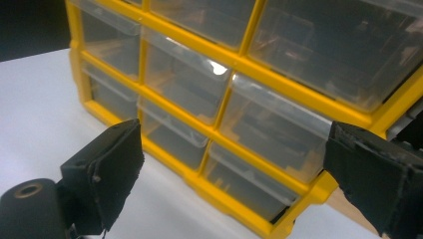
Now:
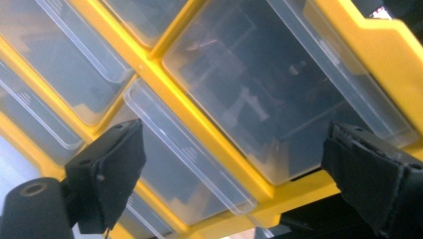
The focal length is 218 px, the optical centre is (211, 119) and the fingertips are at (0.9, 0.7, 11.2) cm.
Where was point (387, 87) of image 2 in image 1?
out of view
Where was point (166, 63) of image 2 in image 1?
[252, 55]
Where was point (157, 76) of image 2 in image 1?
[248, 65]
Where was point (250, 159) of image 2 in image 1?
[340, 100]
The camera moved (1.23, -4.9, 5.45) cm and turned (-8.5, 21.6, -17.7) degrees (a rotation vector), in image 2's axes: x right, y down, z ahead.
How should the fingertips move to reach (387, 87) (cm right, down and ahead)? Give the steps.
Same point in image 1: out of view, so can't triangulate
Depth by eye ≈ 8.7 cm
Right of the camera = (x − centre x) × depth ÷ focal length = (387 − 211) × 8.7 ÷ 218 = 7.0 cm
Down from the camera = (y − centre y) × depth ÷ focal length = (87 − 119) × 8.7 ÷ 218 = -1.3 cm
Offset = (right, down, depth) − fingertips = (7.0, -1.3, 8.7) − (0.9, 0.7, 11.2) = (6.1, -2.0, -2.5) cm
Between the fingers? no
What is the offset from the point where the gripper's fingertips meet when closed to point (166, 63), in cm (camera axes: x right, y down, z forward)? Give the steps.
Same point in image 1: (252, 55)
Lens distortion: small
Without the rotation = (252, 55) rotated by (8.5, -21.6, 17.7) degrees = (194, 23)
Parallax in y = 23 − 63 = -40 px
Pixels from centre = 23 − 119 = -96 px
Depth = (focal length × move down − pixels from centre × move ahead) ÷ parallax = (218 × (-4.9) − (-96) × 5.45) ÷ (-40) = (-1068.2 − (-523.2)) ÷ (-40) = -545 ÷ (-40) = 13.6 cm
Right of the camera = (x − centre x) × depth ÷ focal length = (166 − 211) × 13.6 ÷ 218 = -2.8 cm
Down from the camera = (y − centre y) × depth ÷ focal length = (63 − 119) × 13.6 ÷ 218 = -3.5 cm
Offset = (right, down, depth) − fingertips = (-2.8, -3.5, 13.6) − (0.9, 0.7, 11.2) = (-3.7, -4.2, 2.4) cm
Between the fingers? no
